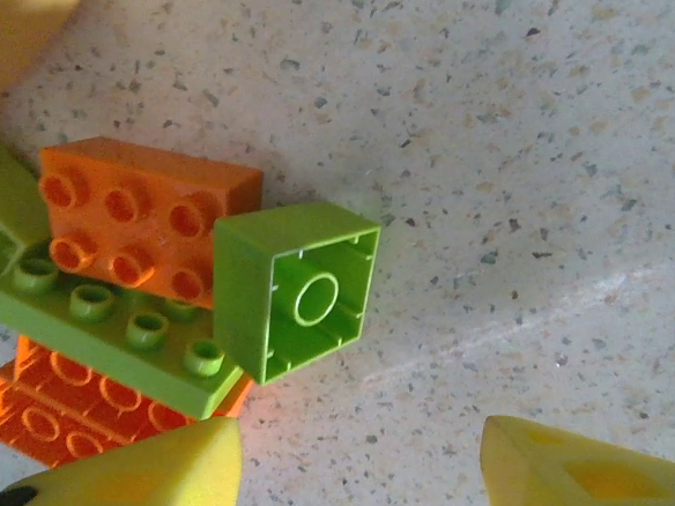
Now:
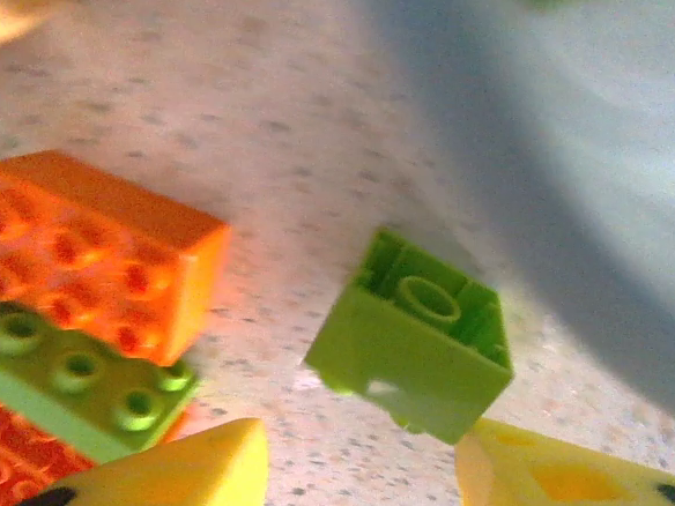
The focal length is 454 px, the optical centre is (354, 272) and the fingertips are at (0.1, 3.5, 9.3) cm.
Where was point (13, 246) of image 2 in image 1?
[75, 217]
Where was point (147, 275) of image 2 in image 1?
[194, 220]
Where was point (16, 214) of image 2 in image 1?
[74, 187]
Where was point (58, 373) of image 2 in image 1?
[130, 331]
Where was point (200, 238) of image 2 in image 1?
[237, 180]
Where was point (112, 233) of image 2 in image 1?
[158, 187]
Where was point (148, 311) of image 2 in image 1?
[200, 255]
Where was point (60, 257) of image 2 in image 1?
[116, 218]
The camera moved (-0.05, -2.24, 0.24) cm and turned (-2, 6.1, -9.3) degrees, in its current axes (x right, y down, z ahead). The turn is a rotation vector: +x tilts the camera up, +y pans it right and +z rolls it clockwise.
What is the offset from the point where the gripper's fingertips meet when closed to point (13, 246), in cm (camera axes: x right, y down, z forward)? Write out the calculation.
Same point in image 1: (75, 217)
Lens distortion: small
Without the rotation = (75, 217) rotated by (2, -6.1, 9.3) degrees = (17, 144)
Parallax in y = 144 - 246 = -102 px
Pixels from centre = 144 - 272 = -128 px
Depth = (focal length * move down - pixels from centre * move ahead) / parallax = (454 * (-2.24) - (-128) * 0.24) / (-102) = (-1016.96 - (-30.72)) / (-102) = -986.24 / (-102) = 9.7 cm
Right of the camera = (x - centre x) * depth / focal length = (13 - 354) * 9.7 / 454 = -7.3 cm
Down from the camera = (y - centre y) * depth / focal length = (246 - 272) * 9.7 / 454 = -0.6 cm
Offset = (right, down, depth) - fingertips = (-7.3, -0.6, 9.7) - (0.1, 3.5, 9.3) = (-7.4, -4.1, 0.4) cm
Would the fingertips close on that exact spot? no
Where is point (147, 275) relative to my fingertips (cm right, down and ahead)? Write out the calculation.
Same point in image 1: (194, 220)
Lens distortion: small
Without the rotation = (194, 220) rotated by (2, -6.1, 9.3) degrees = (149, 171)
Parallax in y = 171 - 275 = -104 px
Pixels from centre = 171 - 272 = -101 px
Depth = (focal length * move down - pixels from centre * move ahead) / parallax = (454 * (-2.24) - (-101) * 0.24) / (-104) = (-1016.96 - (-24.24)) / (-104) = -992.72 / (-104) = 9.5 cm
Right of the camera = (x - centre x) * depth / focal length = (147 - 354) * 9.5 / 454 = -4.3 cm
Down from the camera = (y - centre y) * depth / focal length = (275 - 272) * 9.5 / 454 = 0.1 cm
Offset = (right, down, depth) - fingertips = (-4.3, 0.1, 9.5) - (0.1, 3.5, 9.3) = (-4.4, -3.4, 0.2) cm
Would the fingertips close on that exact spot? no
